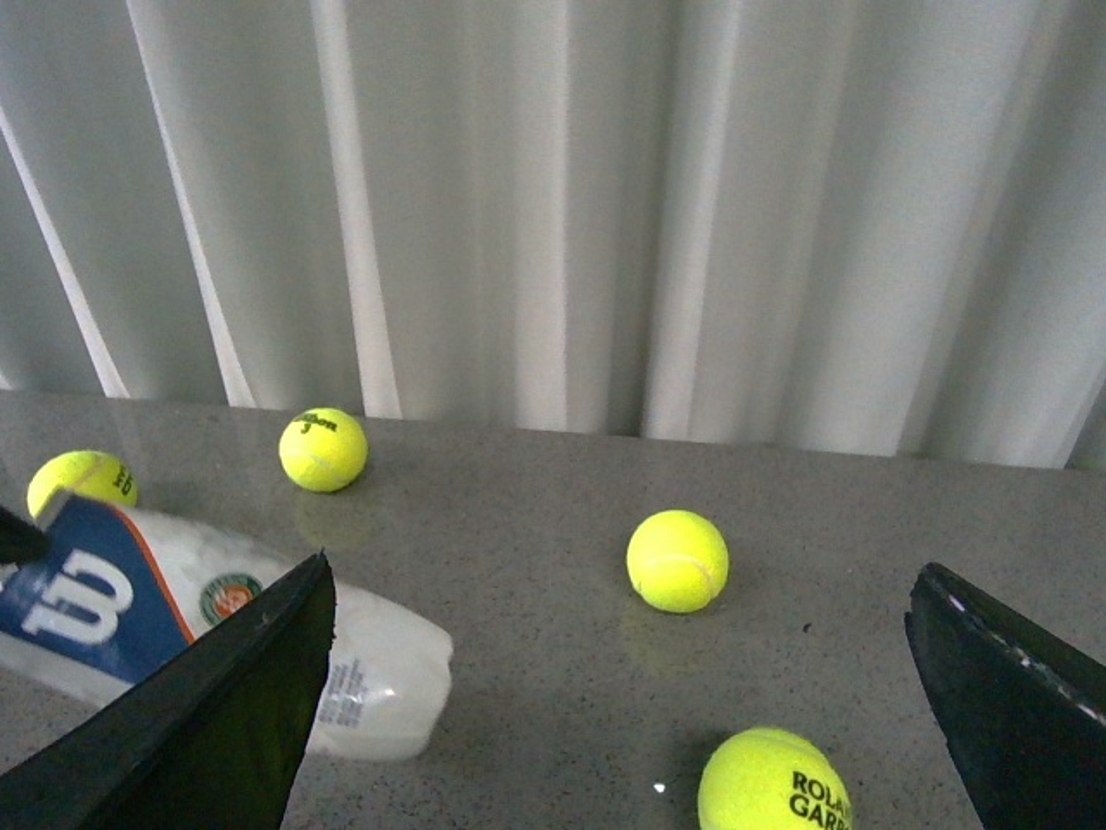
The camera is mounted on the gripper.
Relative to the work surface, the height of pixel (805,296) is 14 cm.
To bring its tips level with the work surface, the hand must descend 27 cm.
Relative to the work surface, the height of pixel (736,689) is 0 cm.
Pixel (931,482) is 0 cm above the work surface.
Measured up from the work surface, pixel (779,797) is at 7 cm.
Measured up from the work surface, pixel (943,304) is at 14 cm.
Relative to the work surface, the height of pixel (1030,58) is 33 cm.
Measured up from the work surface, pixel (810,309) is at 13 cm.
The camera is 34 cm above the work surface.
